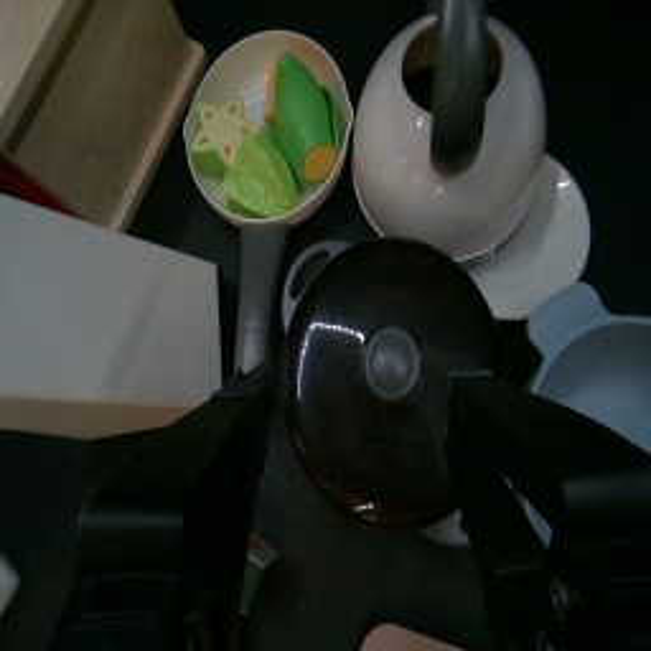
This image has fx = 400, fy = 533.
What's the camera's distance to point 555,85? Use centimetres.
27.7
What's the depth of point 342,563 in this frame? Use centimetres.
24.1
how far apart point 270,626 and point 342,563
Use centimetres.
5.1
